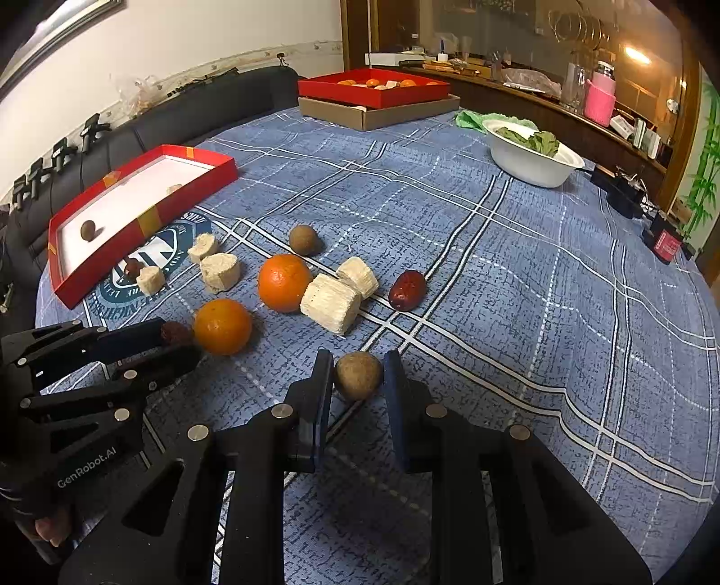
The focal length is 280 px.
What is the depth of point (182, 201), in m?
0.25
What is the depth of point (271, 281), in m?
0.15
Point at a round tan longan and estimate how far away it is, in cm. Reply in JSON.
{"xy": [357, 374], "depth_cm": 10.9}
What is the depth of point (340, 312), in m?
0.14
